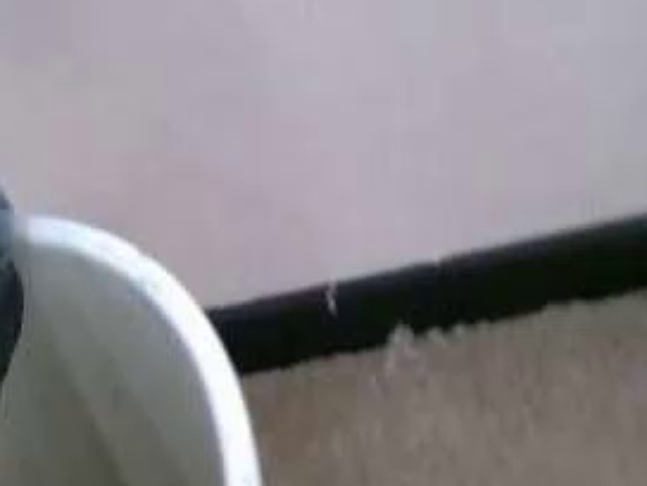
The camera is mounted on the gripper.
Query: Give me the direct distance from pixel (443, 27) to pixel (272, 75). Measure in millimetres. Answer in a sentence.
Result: The distance of pixel (443, 27) from pixel (272, 75) is about 105 mm.
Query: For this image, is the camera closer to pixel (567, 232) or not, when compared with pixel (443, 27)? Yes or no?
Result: No
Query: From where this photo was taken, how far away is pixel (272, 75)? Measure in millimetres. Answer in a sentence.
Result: The distance from the camera to pixel (272, 75) is 477 mm.
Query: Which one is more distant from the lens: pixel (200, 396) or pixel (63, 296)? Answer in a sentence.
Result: Comparing pixel (200, 396) with pixel (63, 296), the object at greater depth is pixel (63, 296).
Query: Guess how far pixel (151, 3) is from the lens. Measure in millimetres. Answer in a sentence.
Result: From the lens, pixel (151, 3) is about 449 mm away.
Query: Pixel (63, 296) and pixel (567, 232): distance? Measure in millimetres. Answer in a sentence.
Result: A straight line from pixel (63, 296) to pixel (567, 232) would be 376 mm long.
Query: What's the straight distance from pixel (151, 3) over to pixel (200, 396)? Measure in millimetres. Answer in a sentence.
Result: The segment joining pixel (151, 3) and pixel (200, 396) has a length of 254 mm.
